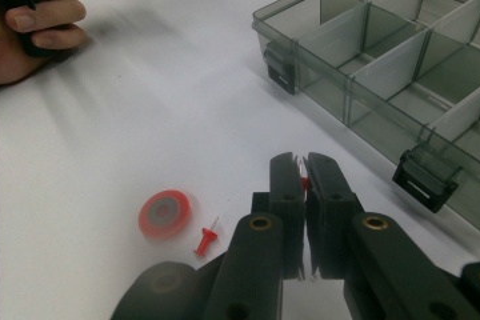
Would the red disc at pixel (164, 211) turn out narrow enough for fingers spreading to 4 centimetres?
A) No
B) Yes
Answer: B) Yes
With the small red push pin at pixel (210, 236) as the goal, is the required motion of the compartment box at pixel (430, 71) to the left or to the right in the image?
A) left
B) right
Answer: A) left
Which direction, right or left, gets the red disc at pixel (164, 211) over to the compartment box at pixel (430, 71)?
A) right
B) left
Answer: A) right
Picture-wise, does getting the compartment box at pixel (430, 71) to the red disc at pixel (164, 211) require moving it down or up?
A) down
B) up
Answer: A) down
quick one: in the image, would the compartment box at pixel (430, 71) go down or up to get to the small red push pin at pixel (210, 236)?
A) up
B) down
Answer: B) down
